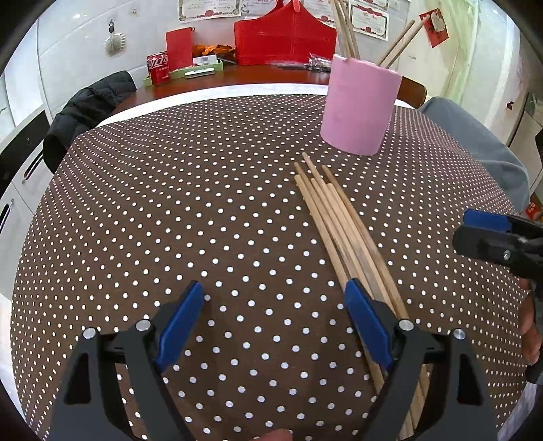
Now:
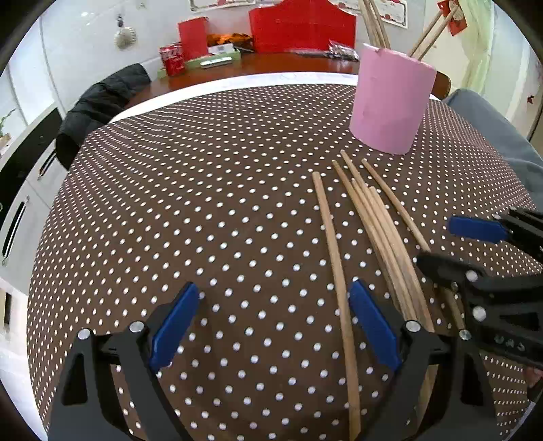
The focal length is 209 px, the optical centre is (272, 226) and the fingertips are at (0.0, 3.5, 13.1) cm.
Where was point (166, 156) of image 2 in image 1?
[150, 158]
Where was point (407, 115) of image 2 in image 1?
[373, 119]
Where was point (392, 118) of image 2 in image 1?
[359, 122]
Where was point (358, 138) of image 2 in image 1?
[328, 141]
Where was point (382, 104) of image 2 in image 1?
[350, 110]
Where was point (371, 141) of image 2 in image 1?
[340, 144]
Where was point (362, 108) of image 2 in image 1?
[332, 113]
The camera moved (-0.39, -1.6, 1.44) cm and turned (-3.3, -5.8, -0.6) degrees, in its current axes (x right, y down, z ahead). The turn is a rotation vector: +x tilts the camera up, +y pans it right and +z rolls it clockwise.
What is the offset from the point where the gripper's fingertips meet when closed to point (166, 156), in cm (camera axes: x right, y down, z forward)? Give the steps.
In image 1: (150, 158)
Lens distortion: too large to triangulate
Estimated depth ≈ 19.5 cm
Right of the camera ≈ -11.5 cm
Down from the camera ≈ -7.6 cm
From the fingertips = (right, down, depth) − fingertips = (-11.5, -7.6, 19.5) − (0.0, 3.5, 13.1) = (-11.5, -11.1, 6.4) cm
Would the fingertips close on that exact spot? no
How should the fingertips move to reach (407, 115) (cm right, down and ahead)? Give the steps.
In image 1: (373, 119)
Lens distortion: too large to triangulate
Estimated depth ≈ 14.6 cm
Right of the camera ≈ 12.7 cm
Down from the camera ≈ -10.5 cm
From the fingertips = (right, down, depth) − fingertips = (12.7, -10.5, 14.6) − (0.0, 3.5, 13.1) = (12.7, -14.0, 1.5) cm
Would the fingertips close on that exact spot? no
